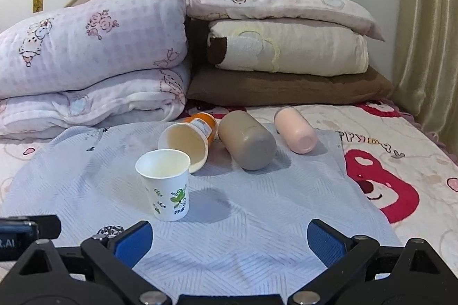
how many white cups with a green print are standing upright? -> there's one white cup with a green print standing upright.
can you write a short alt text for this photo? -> an open gripper faces a few cups and bottle-like containers on a light blue cloth, with folded bedding behind them.
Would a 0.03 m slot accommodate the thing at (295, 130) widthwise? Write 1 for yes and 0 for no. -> 0
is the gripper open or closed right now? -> it's open
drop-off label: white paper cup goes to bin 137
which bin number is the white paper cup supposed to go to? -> bin 137
